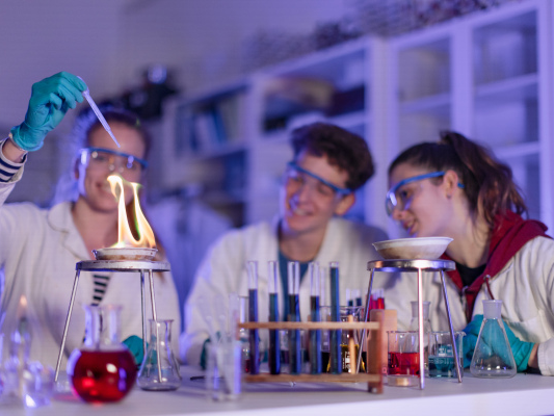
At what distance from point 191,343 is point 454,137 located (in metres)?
1.09

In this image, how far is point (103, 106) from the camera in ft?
7.13

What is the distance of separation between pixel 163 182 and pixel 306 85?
1.35 meters

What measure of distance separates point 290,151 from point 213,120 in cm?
75

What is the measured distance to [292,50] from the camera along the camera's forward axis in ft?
12.6

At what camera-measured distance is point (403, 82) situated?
10.3 feet

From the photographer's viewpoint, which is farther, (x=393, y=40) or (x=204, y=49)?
(x=204, y=49)

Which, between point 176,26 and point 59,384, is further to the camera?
point 176,26

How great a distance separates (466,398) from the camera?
113 centimetres

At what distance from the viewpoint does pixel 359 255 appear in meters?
2.30

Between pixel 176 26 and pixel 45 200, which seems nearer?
pixel 45 200

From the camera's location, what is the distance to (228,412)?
0.94 m

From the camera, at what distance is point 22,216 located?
189cm

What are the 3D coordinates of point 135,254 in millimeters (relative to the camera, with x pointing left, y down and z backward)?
(284, 93, -1238)

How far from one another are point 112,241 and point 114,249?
86 cm

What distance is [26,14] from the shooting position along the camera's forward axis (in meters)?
3.40

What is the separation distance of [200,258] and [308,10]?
5.69ft

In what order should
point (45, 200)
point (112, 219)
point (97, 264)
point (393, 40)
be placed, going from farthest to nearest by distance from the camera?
point (393, 40)
point (45, 200)
point (112, 219)
point (97, 264)

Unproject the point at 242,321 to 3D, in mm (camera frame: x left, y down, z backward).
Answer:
(69, 229, -1240)

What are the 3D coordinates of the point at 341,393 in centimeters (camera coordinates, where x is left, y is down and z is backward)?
(-12, 35, -116)

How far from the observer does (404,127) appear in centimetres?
310

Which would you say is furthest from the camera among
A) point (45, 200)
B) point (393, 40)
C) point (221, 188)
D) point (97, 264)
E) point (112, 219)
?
point (221, 188)

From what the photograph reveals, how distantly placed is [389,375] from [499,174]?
85cm
